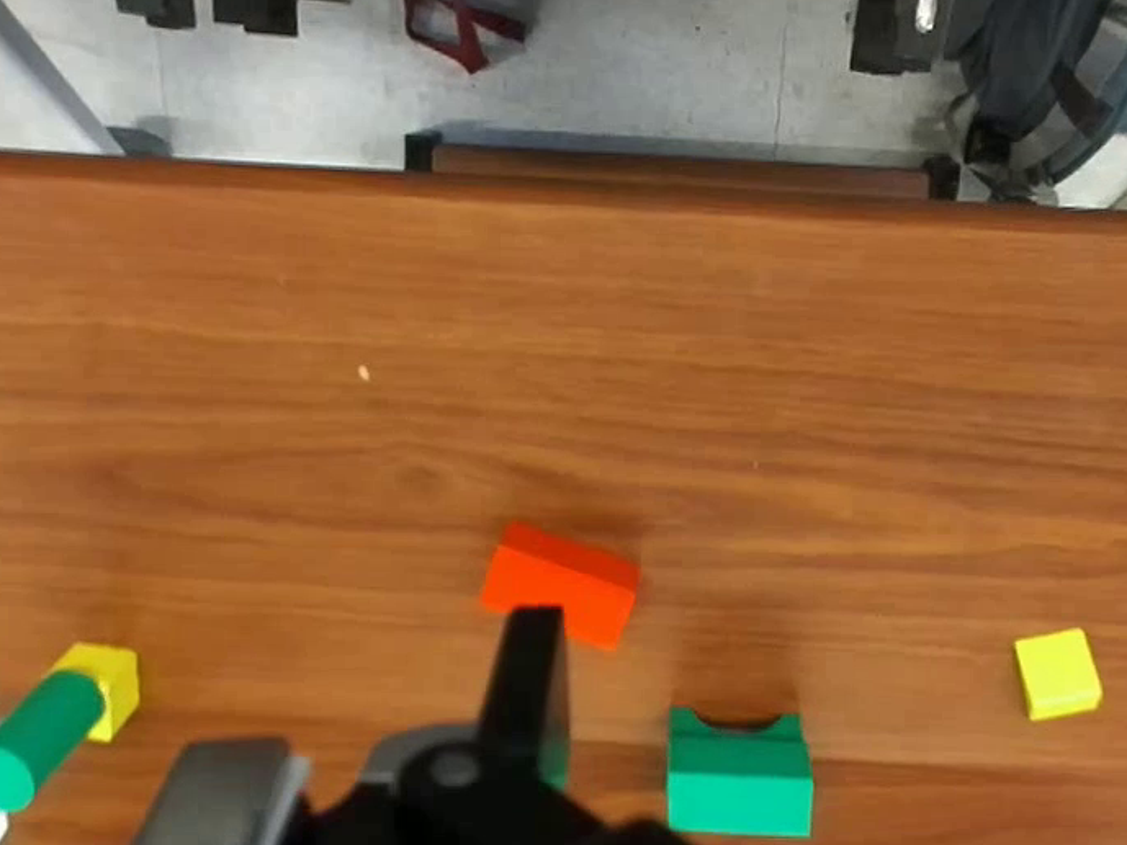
Give a pixel on a brown wood-grain table, and its distance along the optical axis in centimeters.
Answer:
column 826, row 330, 48 centimetres
Where in the image do you see the orange block, and how far from the camera (in centimeters)?
Answer:
column 560, row 582, 50 centimetres
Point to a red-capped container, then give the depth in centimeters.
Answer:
not visible
